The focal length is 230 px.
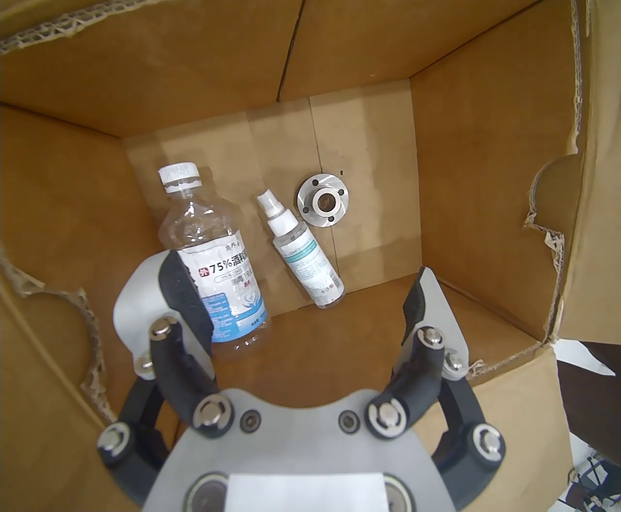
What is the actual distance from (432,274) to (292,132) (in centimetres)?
18.6

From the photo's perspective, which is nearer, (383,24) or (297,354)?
(383,24)

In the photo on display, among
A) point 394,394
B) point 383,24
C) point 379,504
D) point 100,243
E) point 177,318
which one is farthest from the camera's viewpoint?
point 100,243

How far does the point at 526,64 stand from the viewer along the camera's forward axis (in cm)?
13.2

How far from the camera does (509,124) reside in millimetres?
156

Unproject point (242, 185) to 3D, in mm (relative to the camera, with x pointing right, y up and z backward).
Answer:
(-58, 71, -227)

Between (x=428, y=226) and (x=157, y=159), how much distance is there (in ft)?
0.946

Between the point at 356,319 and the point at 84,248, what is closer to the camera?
the point at 84,248

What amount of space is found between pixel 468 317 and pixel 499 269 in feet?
0.165

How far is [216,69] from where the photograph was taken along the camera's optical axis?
0.130 meters

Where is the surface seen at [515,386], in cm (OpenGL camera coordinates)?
(15.8, -9.4, -15.8)

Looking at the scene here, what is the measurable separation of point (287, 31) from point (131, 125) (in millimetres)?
142

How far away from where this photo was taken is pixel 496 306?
0.202 m

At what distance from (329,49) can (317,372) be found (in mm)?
232

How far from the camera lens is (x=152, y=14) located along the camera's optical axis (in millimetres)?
77

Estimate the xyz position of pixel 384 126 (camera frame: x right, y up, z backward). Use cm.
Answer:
(8.7, 13.7, -23.7)

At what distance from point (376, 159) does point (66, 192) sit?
259mm

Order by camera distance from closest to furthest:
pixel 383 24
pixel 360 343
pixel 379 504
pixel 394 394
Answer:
1. pixel 379 504
2. pixel 394 394
3. pixel 383 24
4. pixel 360 343

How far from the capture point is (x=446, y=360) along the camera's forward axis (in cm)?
7.7

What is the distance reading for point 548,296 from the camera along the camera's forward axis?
0.156m

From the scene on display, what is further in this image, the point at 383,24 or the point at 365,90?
the point at 365,90

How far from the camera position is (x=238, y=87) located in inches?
6.25

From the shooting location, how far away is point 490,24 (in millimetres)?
135
